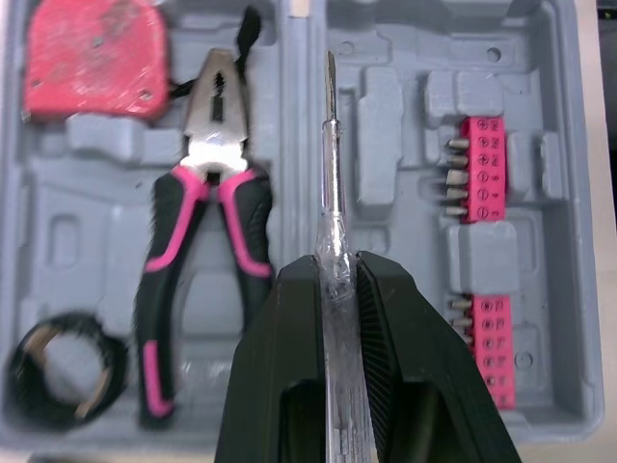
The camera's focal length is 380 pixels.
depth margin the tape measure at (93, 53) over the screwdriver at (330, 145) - 5.8 cm.
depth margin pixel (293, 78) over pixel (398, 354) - 10.9 cm.
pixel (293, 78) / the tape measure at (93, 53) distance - 8.9 cm.
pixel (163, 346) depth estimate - 15.2 cm.
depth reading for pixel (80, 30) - 16.7 cm.
